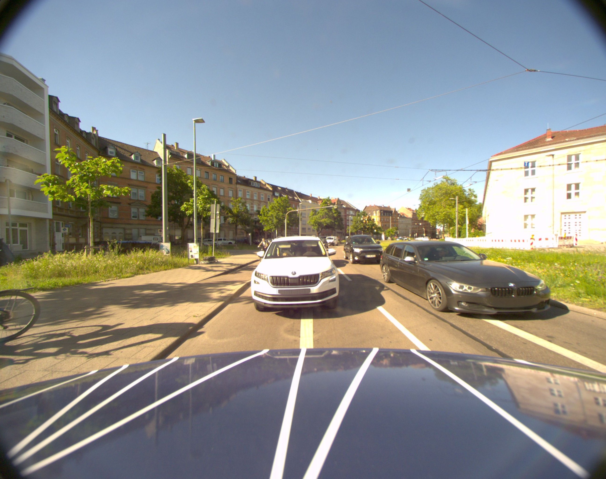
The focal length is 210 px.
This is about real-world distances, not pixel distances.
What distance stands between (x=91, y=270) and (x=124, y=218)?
38900 mm

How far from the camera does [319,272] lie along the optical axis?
436 centimetres

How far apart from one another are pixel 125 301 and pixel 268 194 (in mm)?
62108

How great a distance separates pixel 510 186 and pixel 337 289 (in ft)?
126

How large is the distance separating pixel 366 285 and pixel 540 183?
36182mm

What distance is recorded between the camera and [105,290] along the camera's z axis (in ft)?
21.7

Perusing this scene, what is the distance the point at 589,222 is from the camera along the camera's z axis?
25.3 metres

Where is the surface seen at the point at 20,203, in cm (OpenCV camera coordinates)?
(-2714, -370, 2033)

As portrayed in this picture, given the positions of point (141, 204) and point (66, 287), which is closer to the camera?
point (66, 287)

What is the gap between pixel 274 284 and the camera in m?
3.96

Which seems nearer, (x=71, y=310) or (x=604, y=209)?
(x=71, y=310)

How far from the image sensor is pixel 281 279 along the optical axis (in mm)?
4062

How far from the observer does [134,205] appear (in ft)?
128

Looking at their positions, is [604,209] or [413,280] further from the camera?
[604,209]

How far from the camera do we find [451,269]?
4749 mm

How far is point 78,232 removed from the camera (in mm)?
29006

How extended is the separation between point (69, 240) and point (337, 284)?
38.0m

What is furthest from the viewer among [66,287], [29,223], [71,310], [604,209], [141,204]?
[141,204]

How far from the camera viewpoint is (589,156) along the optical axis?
25193 mm

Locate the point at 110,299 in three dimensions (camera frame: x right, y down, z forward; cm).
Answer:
(-513, 154, 565)

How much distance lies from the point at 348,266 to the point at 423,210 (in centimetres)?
5518

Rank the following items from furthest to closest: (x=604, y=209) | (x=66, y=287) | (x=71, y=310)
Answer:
(x=604, y=209) > (x=66, y=287) > (x=71, y=310)

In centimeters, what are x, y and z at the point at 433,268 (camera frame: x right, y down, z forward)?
(297, 61, 490)
